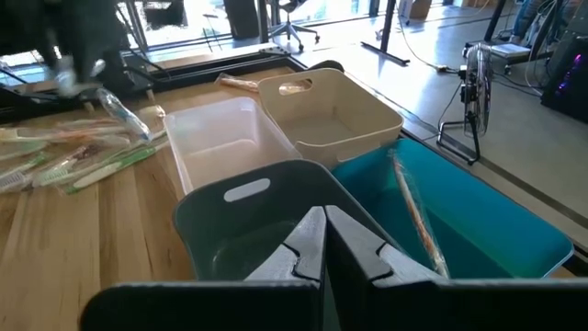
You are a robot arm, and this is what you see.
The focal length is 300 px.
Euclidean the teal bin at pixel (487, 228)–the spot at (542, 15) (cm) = 372.9
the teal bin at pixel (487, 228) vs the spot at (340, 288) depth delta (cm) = 21.0
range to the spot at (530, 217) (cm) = 25.6
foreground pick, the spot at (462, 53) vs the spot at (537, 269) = spot at (537, 269)
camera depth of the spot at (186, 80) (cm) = 61.3
